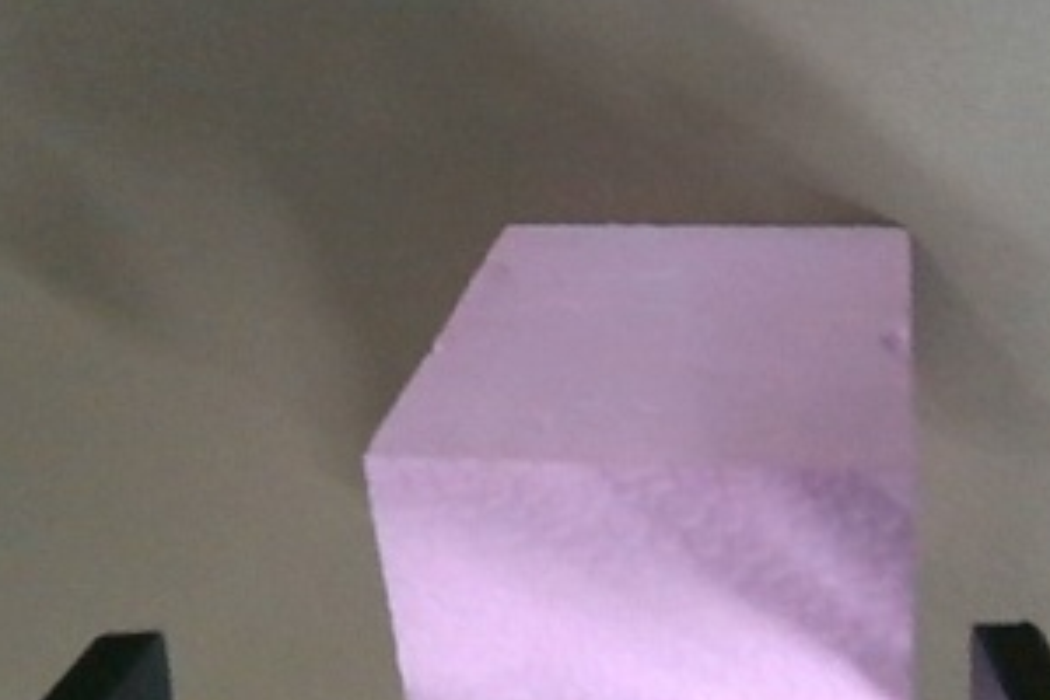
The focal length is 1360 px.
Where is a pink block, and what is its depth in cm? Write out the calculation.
Pixel: (642, 474)
Edge pixels: (383, 565), (911, 565)
Span in pixels = 911 − 383 = 528 px
Physical span ≈ 5.7 cm
Depth = focal length × physical span ÷ span in pixels = 1360 × 5.7 ÷ 528 = 14.7 cm
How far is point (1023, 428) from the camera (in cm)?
20.1
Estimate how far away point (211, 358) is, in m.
0.217
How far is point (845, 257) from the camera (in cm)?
18.5
